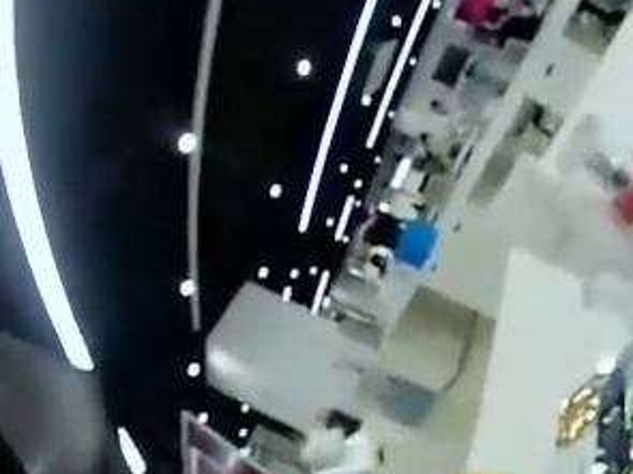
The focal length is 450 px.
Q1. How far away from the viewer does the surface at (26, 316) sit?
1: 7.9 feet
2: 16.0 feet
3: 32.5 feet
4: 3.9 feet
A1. 1: 7.9 feet

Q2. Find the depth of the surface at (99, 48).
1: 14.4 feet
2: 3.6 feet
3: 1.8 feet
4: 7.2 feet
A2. 4: 7.2 feet

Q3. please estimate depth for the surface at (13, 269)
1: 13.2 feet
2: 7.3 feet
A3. 2: 7.3 feet

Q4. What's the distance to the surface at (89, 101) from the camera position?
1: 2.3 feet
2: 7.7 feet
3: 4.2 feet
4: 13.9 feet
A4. 2: 7.7 feet

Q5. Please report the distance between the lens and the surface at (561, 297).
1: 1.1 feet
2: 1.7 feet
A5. 2: 1.7 feet

